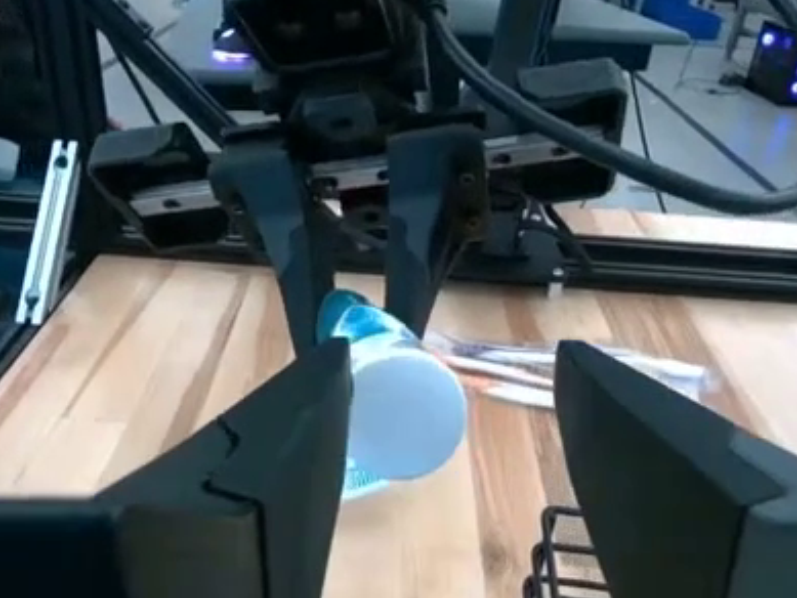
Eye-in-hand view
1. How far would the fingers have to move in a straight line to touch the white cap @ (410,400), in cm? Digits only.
1
